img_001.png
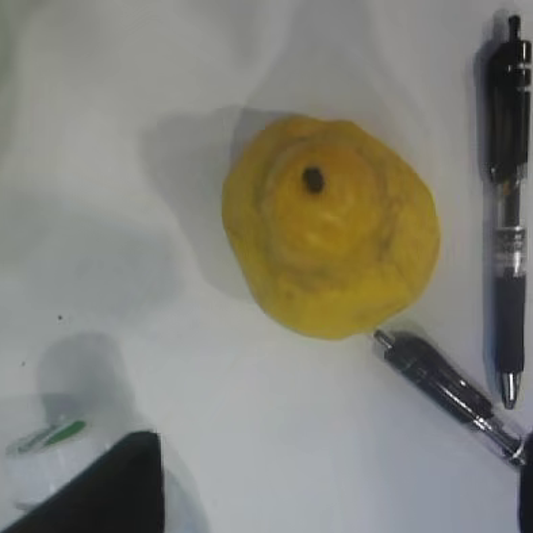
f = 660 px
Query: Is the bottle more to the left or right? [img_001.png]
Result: left
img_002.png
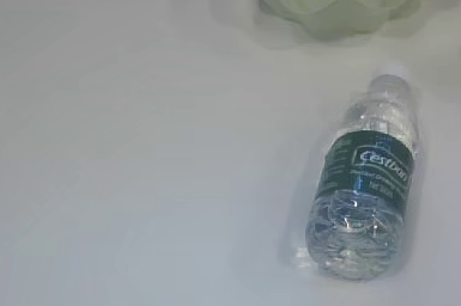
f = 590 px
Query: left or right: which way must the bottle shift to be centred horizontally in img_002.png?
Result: left
